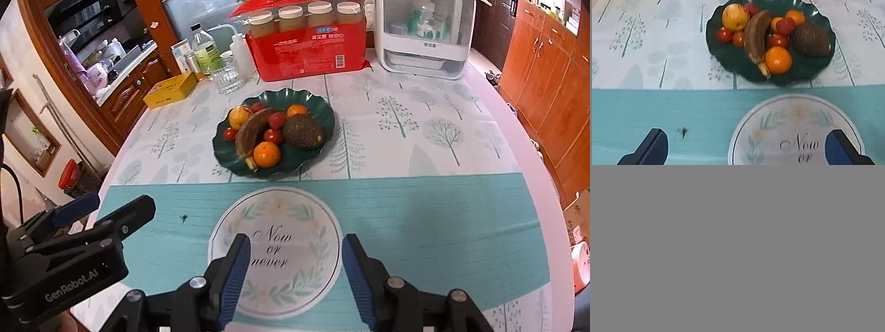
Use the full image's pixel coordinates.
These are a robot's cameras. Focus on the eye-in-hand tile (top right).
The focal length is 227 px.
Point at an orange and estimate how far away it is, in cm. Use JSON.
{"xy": [778, 60], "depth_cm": 35.6}
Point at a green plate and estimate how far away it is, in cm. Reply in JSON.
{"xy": [804, 73], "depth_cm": 36.3}
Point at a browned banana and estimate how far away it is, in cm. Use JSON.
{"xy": [757, 38], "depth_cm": 36.5}
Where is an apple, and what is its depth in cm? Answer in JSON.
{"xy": [735, 17], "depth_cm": 39.7}
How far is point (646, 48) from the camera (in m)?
0.421
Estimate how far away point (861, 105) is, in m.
0.343
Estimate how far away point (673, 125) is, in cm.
32.8
